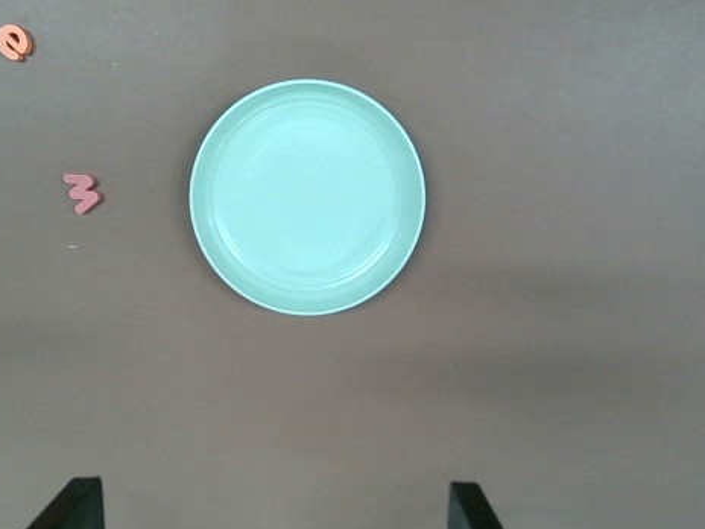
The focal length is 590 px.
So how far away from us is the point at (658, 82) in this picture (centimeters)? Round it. approx. 51cm
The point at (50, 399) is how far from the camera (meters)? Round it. approx. 0.55m
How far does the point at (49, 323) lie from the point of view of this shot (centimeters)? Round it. approx. 53cm
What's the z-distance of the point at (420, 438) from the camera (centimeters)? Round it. approx. 58cm
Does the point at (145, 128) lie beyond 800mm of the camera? no
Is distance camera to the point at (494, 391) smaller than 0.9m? yes
